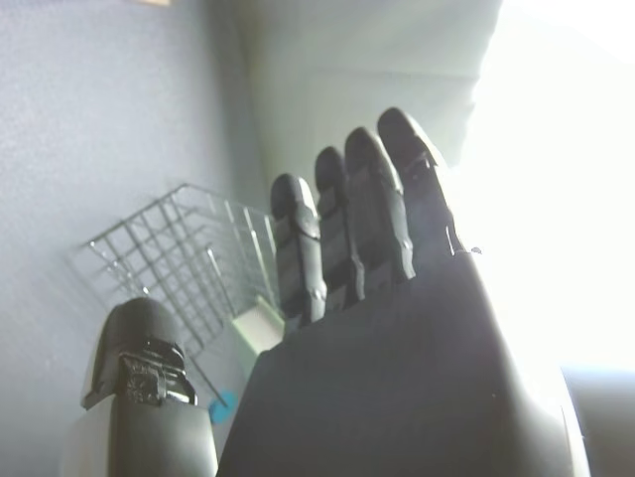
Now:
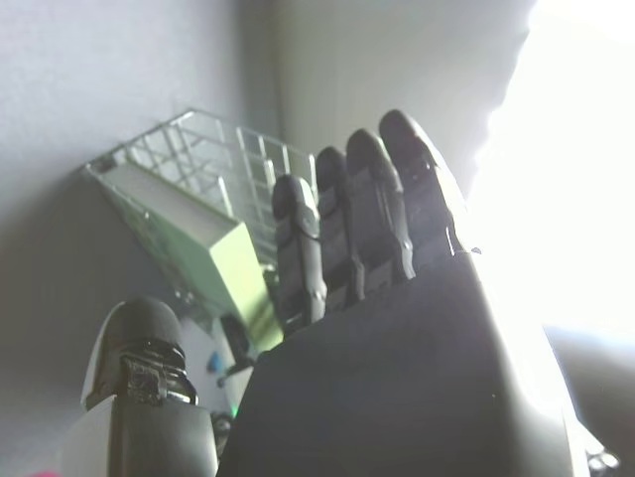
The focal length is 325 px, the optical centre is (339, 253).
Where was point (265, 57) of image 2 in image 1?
[251, 135]
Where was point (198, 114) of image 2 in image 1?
[191, 189]
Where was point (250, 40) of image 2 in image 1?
[237, 123]
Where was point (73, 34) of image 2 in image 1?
[81, 136]
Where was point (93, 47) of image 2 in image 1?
[98, 144]
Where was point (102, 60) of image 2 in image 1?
[105, 154]
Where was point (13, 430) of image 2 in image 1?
out of view
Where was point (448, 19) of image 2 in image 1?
[406, 102]
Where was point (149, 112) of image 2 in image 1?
[146, 192]
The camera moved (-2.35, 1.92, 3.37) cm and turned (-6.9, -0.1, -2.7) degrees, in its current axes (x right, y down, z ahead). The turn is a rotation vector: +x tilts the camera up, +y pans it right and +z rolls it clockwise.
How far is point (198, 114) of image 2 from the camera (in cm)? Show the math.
Same point in image 1: (191, 189)
Lens distortion: small
Corrected for the turn = (191, 189) rotated by (6.9, 0.1, 2.7) degrees = (191, 140)
Parallax in y = 140 - 114 = 26 px
Pixels from centre = 140 - 253 = -113 px
Depth = (focal length * move down - pixels from centre * move ahead) / parallax = (325 * 1.92 - (-113) * 3.37) / 26 = (624 - (-380.81)) / 26 = 1004.81 / 26 = 38.6 cm
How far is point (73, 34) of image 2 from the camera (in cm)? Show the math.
Same point in image 1: (81, 136)
Lens distortion: too large to triangulate
Depth by eye ~ 25.8 cm
